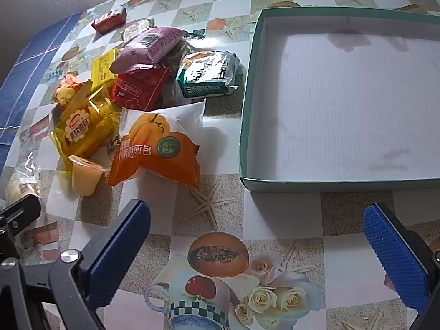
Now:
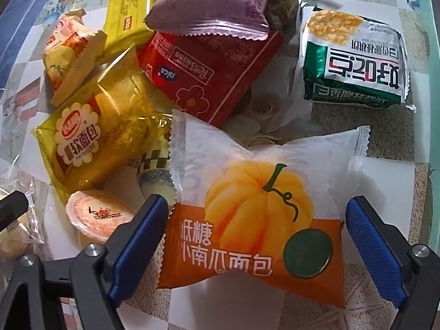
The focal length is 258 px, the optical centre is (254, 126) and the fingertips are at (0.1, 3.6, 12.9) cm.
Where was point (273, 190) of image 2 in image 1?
[154, 122]
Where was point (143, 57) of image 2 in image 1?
[111, 90]
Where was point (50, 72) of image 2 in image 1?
[60, 101]
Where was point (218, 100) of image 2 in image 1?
[145, 103]
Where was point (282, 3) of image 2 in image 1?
[177, 54]
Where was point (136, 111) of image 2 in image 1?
[107, 112]
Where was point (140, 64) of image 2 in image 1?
[109, 94]
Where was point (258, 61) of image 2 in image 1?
[160, 82]
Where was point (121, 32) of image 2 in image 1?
[100, 81]
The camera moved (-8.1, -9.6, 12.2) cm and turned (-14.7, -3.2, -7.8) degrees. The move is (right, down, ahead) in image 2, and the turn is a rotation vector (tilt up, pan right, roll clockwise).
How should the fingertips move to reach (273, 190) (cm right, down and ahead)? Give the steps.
Same point in image 1: (154, 122)
Lens distortion: small
Without the rotation = (154, 122) rotated by (14.7, 3.2, 7.8) degrees = (172, 42)
Parallax in y = 42 - 190 = -148 px
Pixels from centre = 42 - 126 = -84 px
Depth = (focal length * move down - pixels from centre * move ahead) / parallax = (258 * (-9.6) - (-84) * 12.2) / (-148) = (-2476.8 - (-1024.8)) / (-148) = -1452 / (-148) = 9.8 cm
Right of the camera = (x - centre x) * depth / focal length = (273 - 254) * 9.8 / 258 = 0.7 cm
Down from the camera = (y - centre y) * depth / focal length = (190 - 126) * 9.8 / 258 = 2.4 cm
From the fingertips = (right, down, depth) - fingertips = (0.7, 2.4, 9.8) - (0.1, 3.6, 12.9) = (0.6, -1.2, -3.1) cm
Between the fingers? no
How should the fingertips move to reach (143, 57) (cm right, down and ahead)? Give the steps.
Same point in image 1: (111, 90)
Lens distortion: too large to triangulate
Depth ~ 15.4 cm
Right of the camera ~ -7.3 cm
Down from the camera ~ -4.5 cm
From the fingertips = (right, down, depth) - fingertips = (-7.3, -4.5, 15.4) - (0.1, 3.6, 12.9) = (-7.4, -8.1, 2.5) cm
Between the fingers? no
